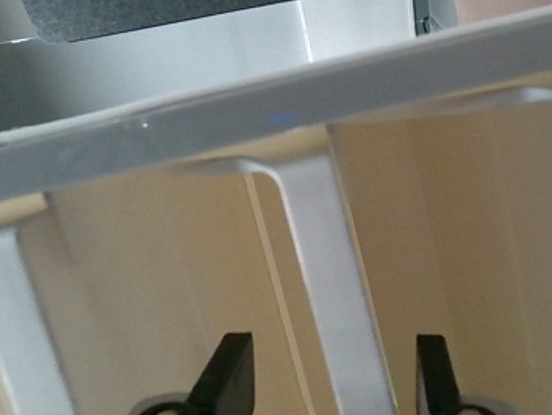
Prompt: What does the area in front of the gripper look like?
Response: It has tan panels with a pale grey or white frame across them.

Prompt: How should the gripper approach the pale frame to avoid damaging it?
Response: Slowly, without bumping it

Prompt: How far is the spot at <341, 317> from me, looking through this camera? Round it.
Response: ~13 centimeters.

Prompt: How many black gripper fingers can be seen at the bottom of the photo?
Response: Two black fingers

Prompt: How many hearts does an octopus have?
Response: An octopus has three hearts.

